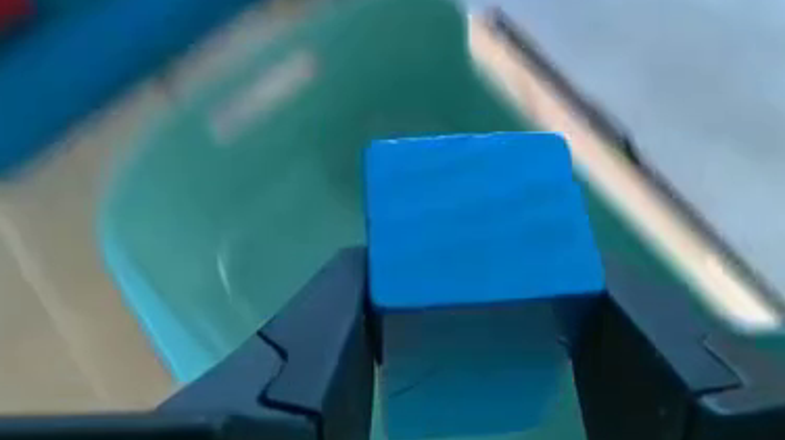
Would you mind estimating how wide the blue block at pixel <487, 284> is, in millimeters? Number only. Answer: 29
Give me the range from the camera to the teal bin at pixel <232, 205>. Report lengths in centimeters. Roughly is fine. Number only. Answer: 28
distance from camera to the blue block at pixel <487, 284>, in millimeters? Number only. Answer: 83
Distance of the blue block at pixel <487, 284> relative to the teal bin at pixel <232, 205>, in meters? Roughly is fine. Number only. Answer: 0.21
